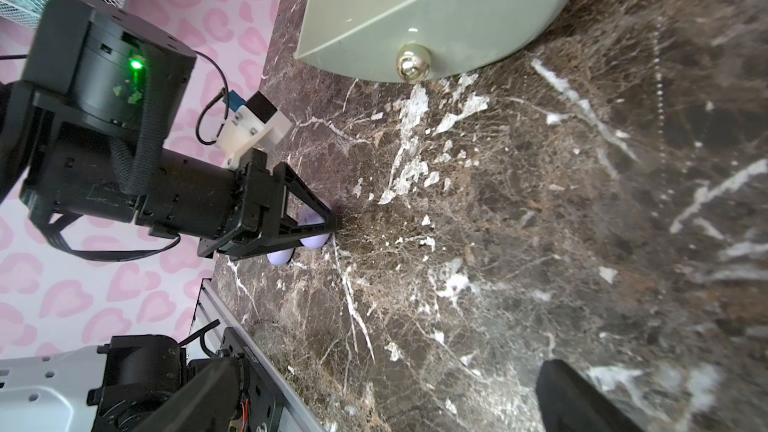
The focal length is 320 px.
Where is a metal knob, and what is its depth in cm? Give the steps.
Location: (415, 59)
Opposite edges: (396, 63), (431, 63)
Size in pixels = 431 - 396 = 35 px
Actual size ≈ 2.2 cm
Distance from the camera = focal length · actual size / size in pixels = 320 · 2.2 / 35 = 20.1 cm
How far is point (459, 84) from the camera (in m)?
0.244
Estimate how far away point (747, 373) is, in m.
0.114
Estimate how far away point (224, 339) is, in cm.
46.8
